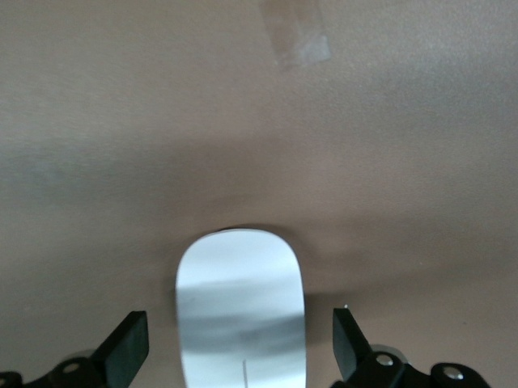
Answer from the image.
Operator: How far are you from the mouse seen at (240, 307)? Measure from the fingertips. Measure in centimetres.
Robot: 1.8
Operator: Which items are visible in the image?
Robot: A white computer mouse, black gripper fingers, a brownish surface and a piece of clear tape.
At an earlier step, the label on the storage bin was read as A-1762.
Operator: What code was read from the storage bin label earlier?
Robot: A-1762
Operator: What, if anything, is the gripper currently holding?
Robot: It does not appear to be holding anything.
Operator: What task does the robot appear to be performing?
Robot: Apparently reaching to grasp a computer mouse.
